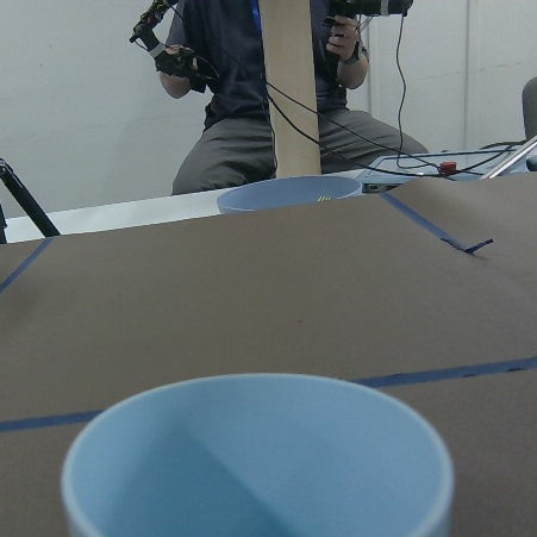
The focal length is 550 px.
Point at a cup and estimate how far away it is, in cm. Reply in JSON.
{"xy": [250, 470], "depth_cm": 17.6}
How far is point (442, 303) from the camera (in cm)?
36.4
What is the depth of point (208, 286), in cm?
45.1
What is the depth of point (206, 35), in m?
1.616
